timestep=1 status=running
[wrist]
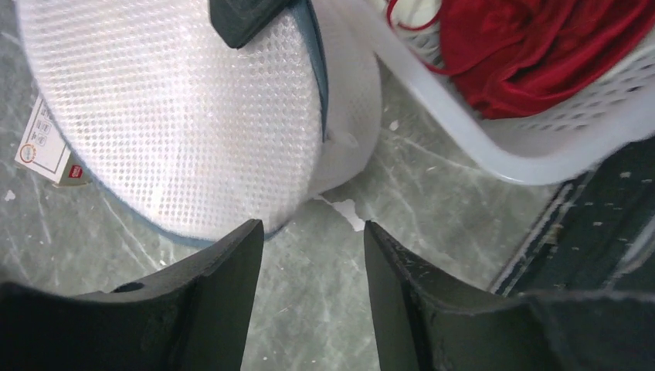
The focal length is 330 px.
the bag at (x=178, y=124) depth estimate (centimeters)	15.9
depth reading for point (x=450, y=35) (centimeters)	24.0
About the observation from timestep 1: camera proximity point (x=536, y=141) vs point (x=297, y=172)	point (x=297, y=172)
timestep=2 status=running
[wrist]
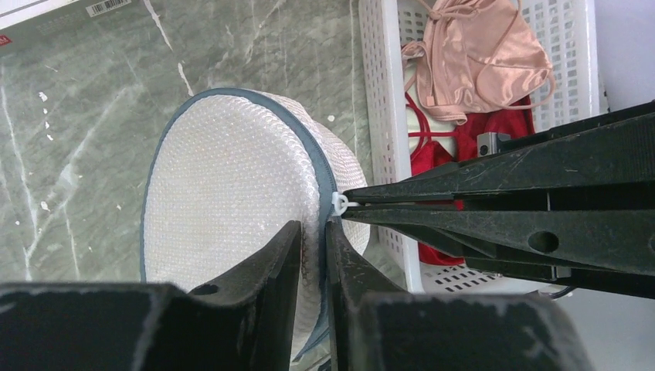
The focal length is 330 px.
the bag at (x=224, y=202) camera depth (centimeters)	17.6
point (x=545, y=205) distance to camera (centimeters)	12.8
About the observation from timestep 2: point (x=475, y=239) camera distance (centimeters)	15.4
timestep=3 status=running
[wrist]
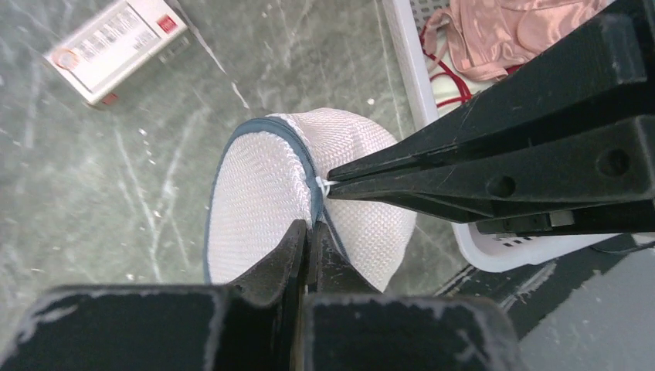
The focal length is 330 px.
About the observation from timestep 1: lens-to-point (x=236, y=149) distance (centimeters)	15.5
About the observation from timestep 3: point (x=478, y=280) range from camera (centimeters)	39.5
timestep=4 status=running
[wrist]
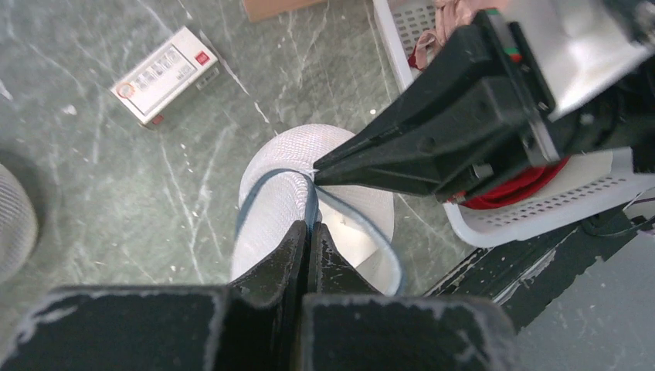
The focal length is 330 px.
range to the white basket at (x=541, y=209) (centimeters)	34.6
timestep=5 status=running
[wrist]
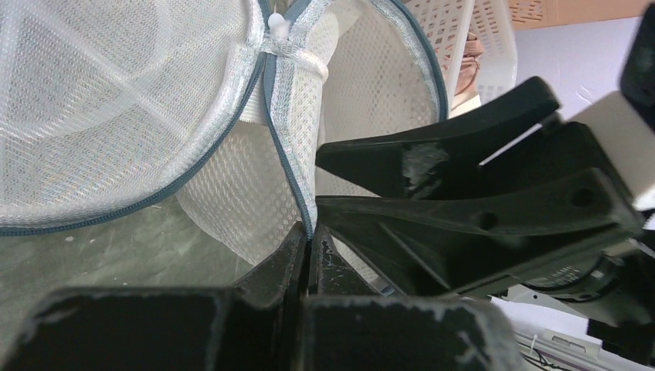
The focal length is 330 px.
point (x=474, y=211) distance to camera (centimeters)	13.0
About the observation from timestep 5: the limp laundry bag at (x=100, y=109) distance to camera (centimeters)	14.8
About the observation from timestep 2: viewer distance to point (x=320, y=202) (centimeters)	14.6
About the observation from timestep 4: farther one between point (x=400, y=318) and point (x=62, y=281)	point (x=62, y=281)
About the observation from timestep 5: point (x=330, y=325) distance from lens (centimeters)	3.2
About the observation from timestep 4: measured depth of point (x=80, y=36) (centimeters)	39.6
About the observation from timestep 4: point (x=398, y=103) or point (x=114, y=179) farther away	point (x=114, y=179)
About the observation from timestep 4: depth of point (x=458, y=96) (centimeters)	16.3
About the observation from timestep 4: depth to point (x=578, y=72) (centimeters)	12.7
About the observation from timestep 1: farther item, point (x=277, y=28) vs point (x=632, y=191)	point (x=632, y=191)
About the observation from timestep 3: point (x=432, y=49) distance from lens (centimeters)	36.0
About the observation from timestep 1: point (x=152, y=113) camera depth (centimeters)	16.0
